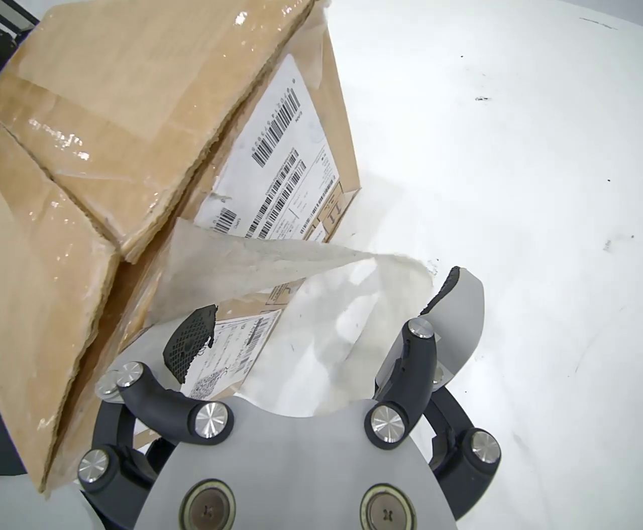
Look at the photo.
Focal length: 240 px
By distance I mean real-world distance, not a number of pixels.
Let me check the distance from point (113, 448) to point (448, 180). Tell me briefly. Point (113, 448) and point (448, 180) are 10.3 in apart.
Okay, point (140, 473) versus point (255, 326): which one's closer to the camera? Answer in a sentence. Of point (140, 473) and point (255, 326), the camera is closer to point (140, 473).
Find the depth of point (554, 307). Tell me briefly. Point (554, 307) has a depth from the camera of 6.6 in.
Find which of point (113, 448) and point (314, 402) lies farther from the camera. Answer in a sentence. In terms of distance to the camera, between point (113, 448) and point (314, 402) the larger belongs to point (314, 402).
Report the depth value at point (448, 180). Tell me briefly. Point (448, 180) appears at a camera distance of 8.2 in.
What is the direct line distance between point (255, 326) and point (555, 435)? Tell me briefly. distance from point (255, 326) to point (555, 435) is roughly 9.6 in
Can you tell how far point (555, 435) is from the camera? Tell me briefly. From the lens, point (555, 435) is about 6.1 in away.
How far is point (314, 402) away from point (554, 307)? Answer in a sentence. Point (554, 307) lies at a distance from point (314, 402) of about 8.3 in.
